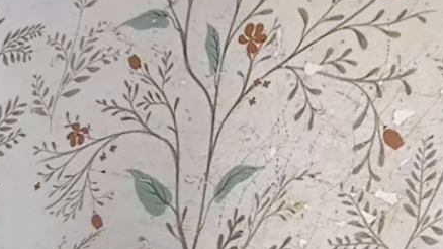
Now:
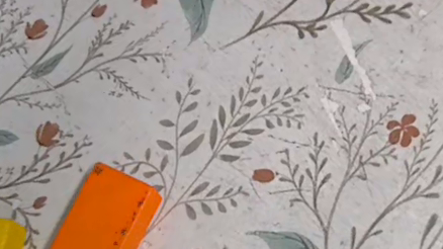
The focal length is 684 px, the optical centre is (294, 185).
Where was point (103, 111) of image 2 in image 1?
out of view
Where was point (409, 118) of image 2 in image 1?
out of view
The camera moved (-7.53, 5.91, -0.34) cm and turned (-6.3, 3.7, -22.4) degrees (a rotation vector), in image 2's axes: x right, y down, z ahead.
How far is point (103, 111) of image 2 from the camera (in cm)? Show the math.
Same point in image 1: out of view, so can't triangulate
Depth ≈ 30.7 cm
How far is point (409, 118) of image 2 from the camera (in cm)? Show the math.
Same point in image 1: out of view, so can't triangulate
Depth ≈ 29.0 cm
